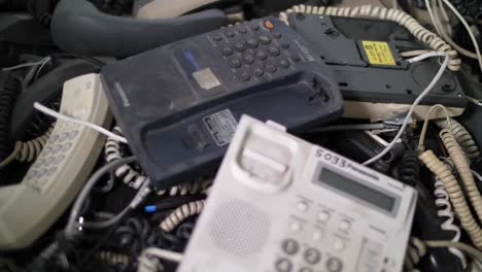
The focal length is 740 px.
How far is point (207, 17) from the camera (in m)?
0.76
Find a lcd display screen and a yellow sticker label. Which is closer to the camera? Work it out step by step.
Lcd display screen: pixel (356, 190), depth ≈ 59.9 cm
Yellow sticker label: pixel (378, 53), depth ≈ 75.6 cm
Comparison: 59.9 < 75.6
Closer: lcd display screen
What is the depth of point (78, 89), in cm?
68.7
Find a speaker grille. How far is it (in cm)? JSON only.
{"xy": [239, 228], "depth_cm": 56.9}
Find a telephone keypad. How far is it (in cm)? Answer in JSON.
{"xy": [255, 52], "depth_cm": 69.2}
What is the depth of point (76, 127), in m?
0.66
